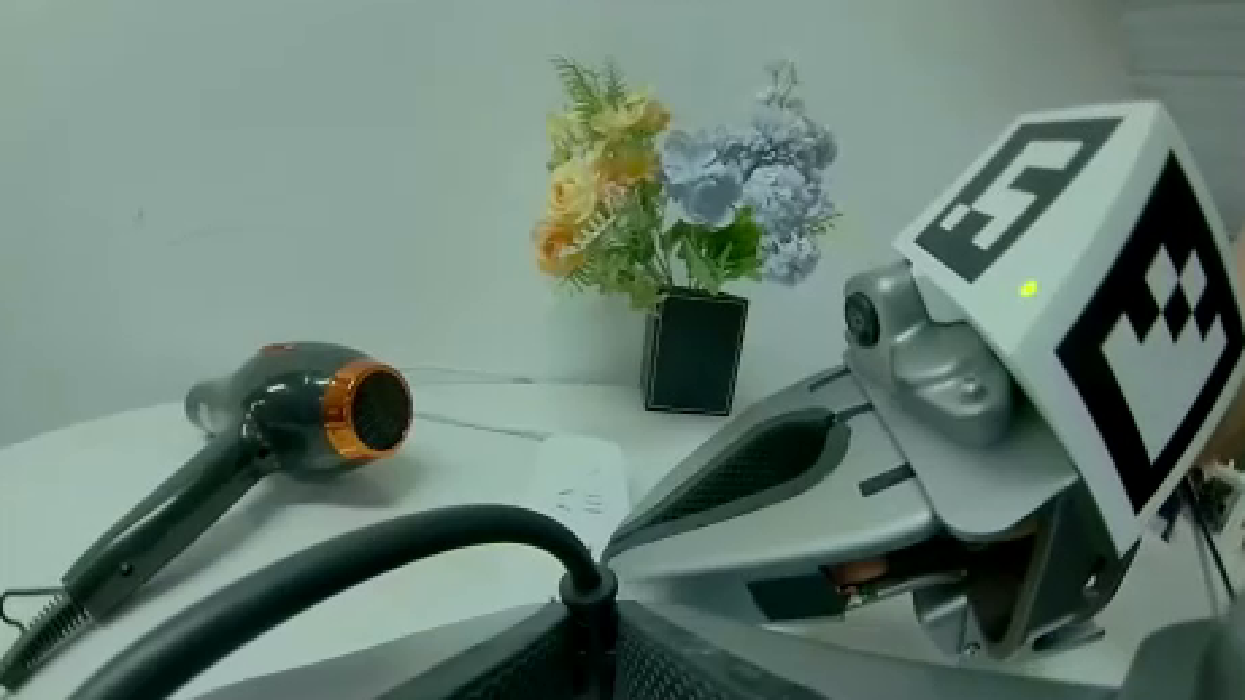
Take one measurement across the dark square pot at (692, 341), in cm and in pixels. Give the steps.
True span ≈ 9.4 cm
Edges: (647, 346), (738, 359)
Span in the image = √((738 − 647)² + (359 − 346)²) = 92 px
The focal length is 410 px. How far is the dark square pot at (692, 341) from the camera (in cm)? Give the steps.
Distance = focal length × true span ÷ span in the image = 410 × 9.4 ÷ 92 = 41.9 cm
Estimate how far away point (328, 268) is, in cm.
40.4
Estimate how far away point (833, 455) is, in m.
0.106
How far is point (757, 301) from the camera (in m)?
0.515
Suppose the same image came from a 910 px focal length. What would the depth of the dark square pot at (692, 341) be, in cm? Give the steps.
Distance = focal length × true span ÷ span in the image = 910 × 9.4 ÷ 92 = 93.0 cm
